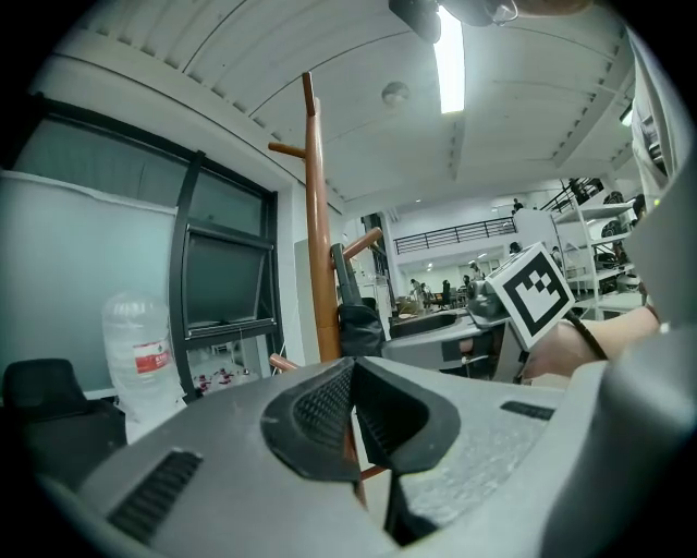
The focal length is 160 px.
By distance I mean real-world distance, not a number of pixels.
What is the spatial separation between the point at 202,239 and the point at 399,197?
2584mm

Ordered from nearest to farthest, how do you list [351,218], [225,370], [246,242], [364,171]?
1. [246,242]
2. [225,370]
3. [364,171]
4. [351,218]

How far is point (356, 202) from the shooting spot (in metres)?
2.708

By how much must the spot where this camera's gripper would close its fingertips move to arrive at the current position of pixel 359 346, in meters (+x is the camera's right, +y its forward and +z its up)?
(0.005, 0.089, -0.033)

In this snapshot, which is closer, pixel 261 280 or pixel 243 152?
pixel 243 152

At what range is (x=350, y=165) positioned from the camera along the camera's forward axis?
1.892 meters

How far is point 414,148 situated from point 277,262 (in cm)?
211.2

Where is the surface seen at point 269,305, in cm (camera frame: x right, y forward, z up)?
(-82.4, 158.0, -28.9)

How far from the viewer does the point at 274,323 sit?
154.9cm

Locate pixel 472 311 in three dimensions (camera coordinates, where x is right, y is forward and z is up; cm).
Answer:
(13.6, 15.8, -3.8)

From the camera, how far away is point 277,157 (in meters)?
1.406

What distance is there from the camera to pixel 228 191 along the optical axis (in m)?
1.362

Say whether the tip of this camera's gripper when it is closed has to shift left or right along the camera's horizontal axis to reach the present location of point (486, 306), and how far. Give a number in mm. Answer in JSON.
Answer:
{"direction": "right", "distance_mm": 130}

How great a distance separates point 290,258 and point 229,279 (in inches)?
24.22

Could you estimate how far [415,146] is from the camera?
5.270ft

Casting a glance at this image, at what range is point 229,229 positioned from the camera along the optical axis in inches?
47.96

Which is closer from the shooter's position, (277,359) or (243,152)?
(277,359)

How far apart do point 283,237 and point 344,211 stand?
58.69 inches

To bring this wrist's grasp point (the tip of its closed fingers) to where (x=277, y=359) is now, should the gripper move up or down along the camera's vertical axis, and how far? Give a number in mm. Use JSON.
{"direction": "down", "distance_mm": 68}

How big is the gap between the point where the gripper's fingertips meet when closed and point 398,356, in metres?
0.061

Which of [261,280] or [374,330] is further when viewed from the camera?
[261,280]

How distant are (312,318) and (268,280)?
2.067 ft

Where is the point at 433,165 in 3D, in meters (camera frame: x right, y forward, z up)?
(1.193, 1.922, 1.599)

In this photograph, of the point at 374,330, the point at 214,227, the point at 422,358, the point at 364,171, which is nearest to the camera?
the point at 422,358

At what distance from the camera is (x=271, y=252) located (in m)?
1.641

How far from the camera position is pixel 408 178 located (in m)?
2.224

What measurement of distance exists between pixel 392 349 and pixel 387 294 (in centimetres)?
209.6
